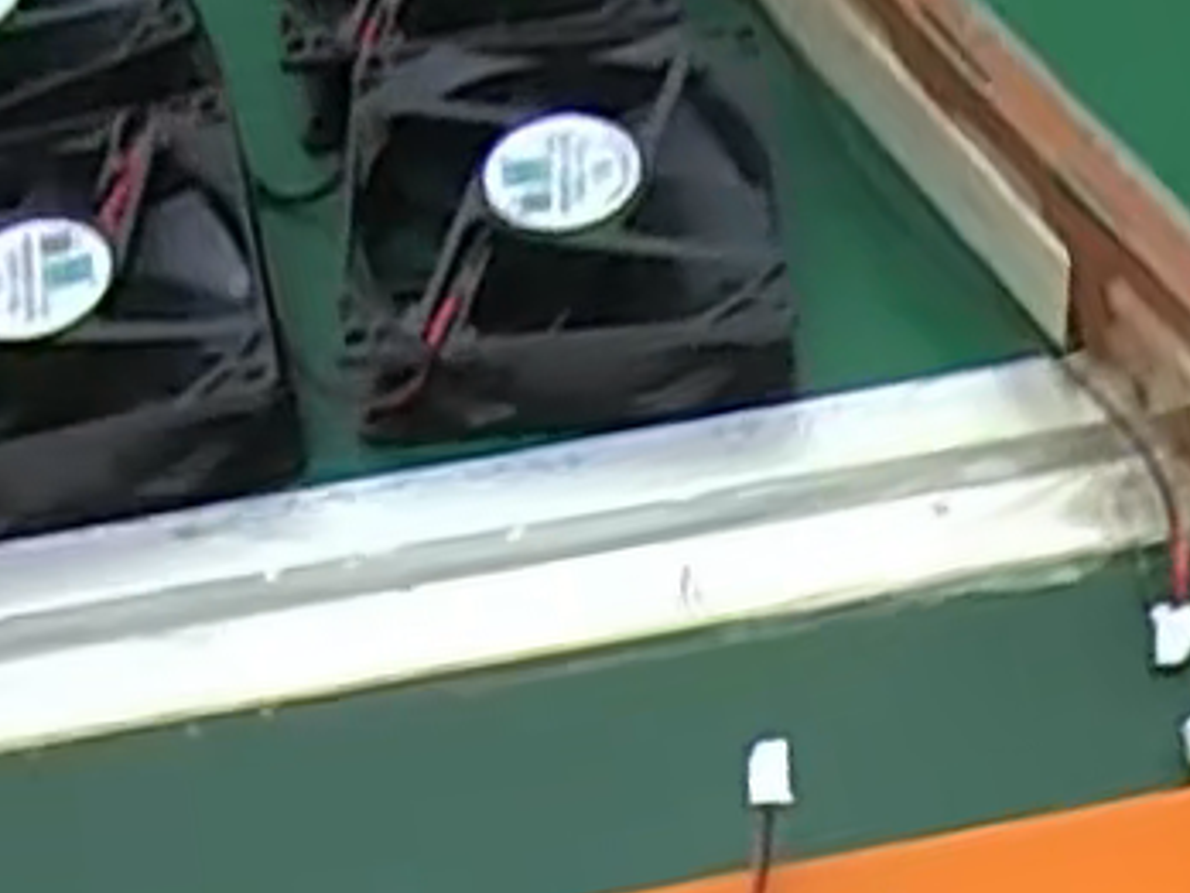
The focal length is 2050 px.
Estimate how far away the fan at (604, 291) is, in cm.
38.1
